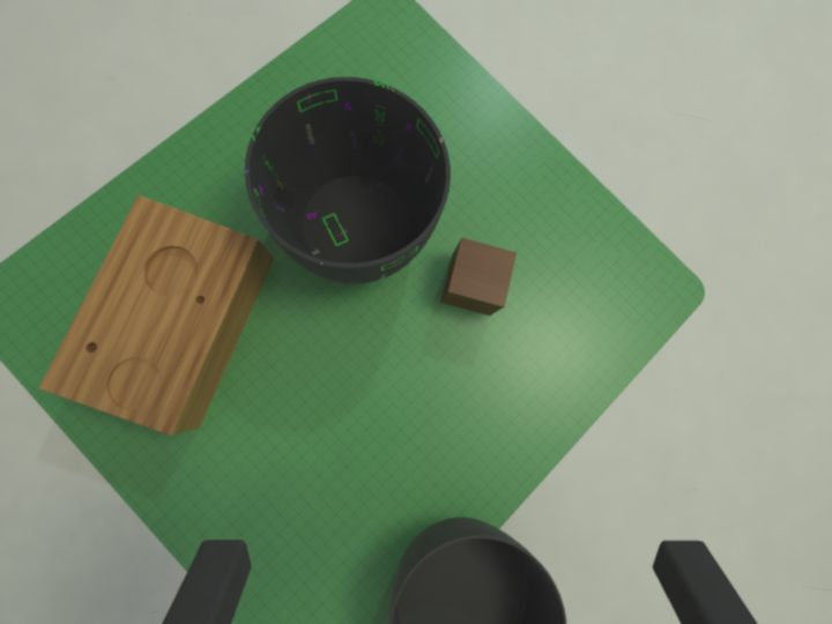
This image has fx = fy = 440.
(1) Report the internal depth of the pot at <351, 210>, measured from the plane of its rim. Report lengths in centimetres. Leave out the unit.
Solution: 10.1
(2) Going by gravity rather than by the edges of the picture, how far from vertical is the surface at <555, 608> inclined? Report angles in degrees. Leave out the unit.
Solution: 2
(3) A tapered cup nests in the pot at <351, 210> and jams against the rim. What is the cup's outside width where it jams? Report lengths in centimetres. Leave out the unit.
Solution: 12.4
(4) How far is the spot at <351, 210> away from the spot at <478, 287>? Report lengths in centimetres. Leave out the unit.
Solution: 13.1
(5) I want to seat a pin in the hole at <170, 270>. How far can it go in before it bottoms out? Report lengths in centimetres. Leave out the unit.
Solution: 0.6
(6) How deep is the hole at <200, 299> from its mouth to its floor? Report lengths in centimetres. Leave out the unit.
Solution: 0.8
